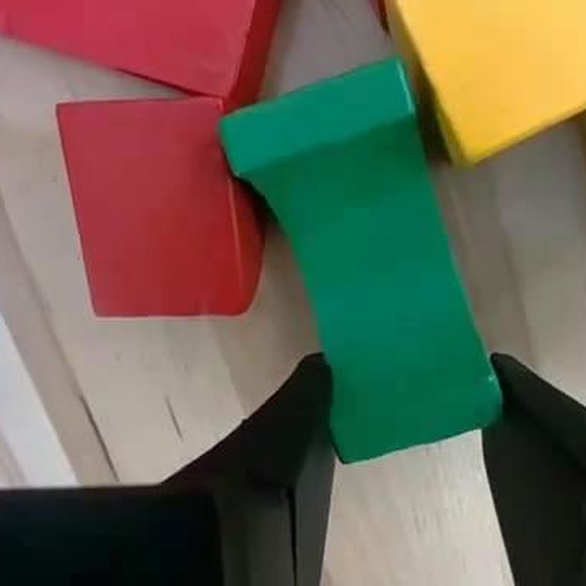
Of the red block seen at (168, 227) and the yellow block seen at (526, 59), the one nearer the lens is the yellow block.
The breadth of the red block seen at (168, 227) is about 3 cm.
